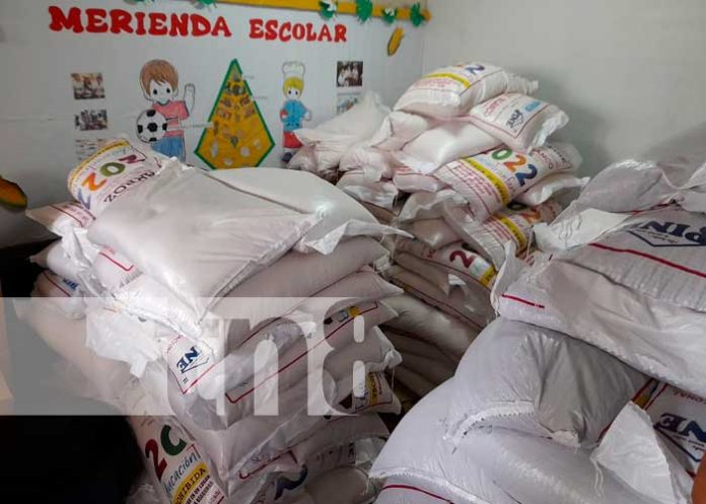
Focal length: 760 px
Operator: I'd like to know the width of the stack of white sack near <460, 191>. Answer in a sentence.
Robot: Measured across, the stack of white sack near <460, 191> comes to 3.2 ft.
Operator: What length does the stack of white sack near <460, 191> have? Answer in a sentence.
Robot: Measured end to end, the stack of white sack near <460, 191> is approximately 4.7 ft.
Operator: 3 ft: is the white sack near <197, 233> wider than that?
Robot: no
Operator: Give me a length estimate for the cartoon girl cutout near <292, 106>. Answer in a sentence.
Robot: Physically, the cartoon girl cutout near <292, 106> is about 1.6 ft in length.
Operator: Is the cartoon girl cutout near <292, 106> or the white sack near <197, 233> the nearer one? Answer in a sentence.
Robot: Looking at the cartoon girl cutout near <292, 106> and the white sack near <197, 233>, the camera sits closer to the white sack.
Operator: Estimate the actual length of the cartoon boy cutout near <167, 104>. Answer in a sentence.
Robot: The span of the cartoon boy cutout near <167, 104> along its longest direction is 1.4 ft.
